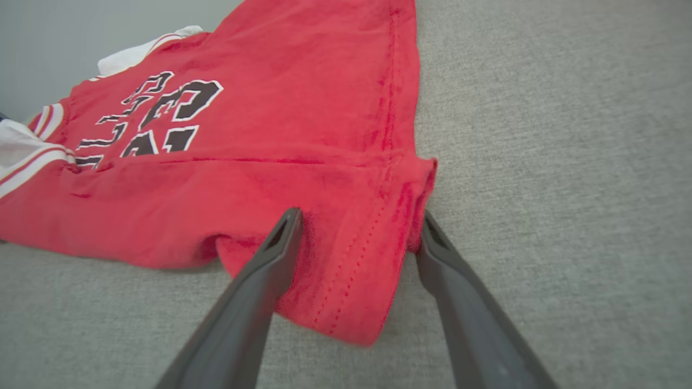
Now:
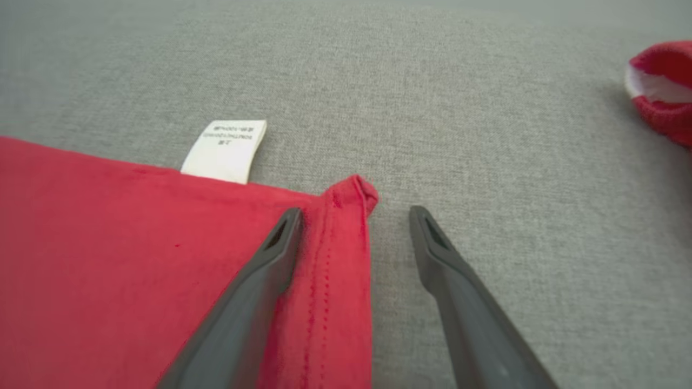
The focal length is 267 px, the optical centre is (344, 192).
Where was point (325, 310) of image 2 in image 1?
[357, 44]
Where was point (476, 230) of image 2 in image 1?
[427, 12]
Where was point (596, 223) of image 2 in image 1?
out of view
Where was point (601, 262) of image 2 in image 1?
[498, 0]
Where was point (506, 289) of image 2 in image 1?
[445, 22]
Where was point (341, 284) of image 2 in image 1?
[363, 37]
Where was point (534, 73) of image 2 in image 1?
out of view
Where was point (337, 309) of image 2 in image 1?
[363, 42]
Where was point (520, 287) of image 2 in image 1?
[453, 19]
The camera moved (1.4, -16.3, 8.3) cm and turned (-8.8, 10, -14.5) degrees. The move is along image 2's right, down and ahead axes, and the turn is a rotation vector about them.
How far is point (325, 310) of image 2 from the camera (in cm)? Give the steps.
Same point in image 1: (357, 44)
Lens distortion: small
With the camera's turn undone = (357, 44) rotated by (8.8, -10, 14.5) degrees = (356, -11)
Parallax in y = -11 - 310 = -321 px
Pixels from centre = -11 - 192 = -203 px
Depth = (focal length * move down - pixels from centre * move ahead) / parallax = (267 * (-16.3) - (-203) * 8.3) / (-321) = (-4352.1 - (-1684.9)) / (-321) = -2667.2 / (-321) = 8.3 cm
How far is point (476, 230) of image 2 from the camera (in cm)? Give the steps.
Same point in image 1: (427, 12)
Lens distortion: small
With the camera's turn undone = (427, 12) rotated by (8.8, -10, 14.5) degrees = (435, -18)
Parallax in y = -18 - 230 = -248 px
Pixels from centre = -18 - 192 = -210 px
Depth = (focal length * move down - pixels from centre * move ahead) / parallax = (267 * (-16.3) - (-210) * 8.3) / (-248) = (-4352.1 - (-1743)) / (-248) = -2609.1 / (-248) = 10.5 cm
